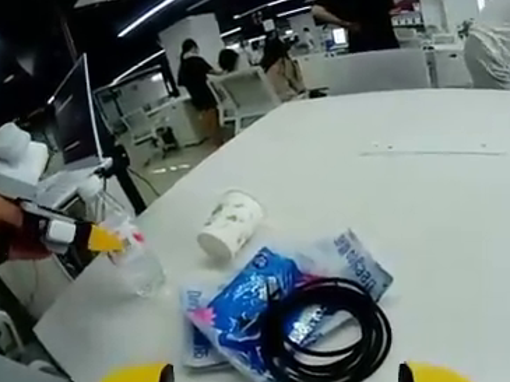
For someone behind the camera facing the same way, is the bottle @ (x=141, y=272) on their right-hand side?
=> No.
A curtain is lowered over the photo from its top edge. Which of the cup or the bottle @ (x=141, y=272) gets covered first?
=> The cup.
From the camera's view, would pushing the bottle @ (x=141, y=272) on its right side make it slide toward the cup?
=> No.
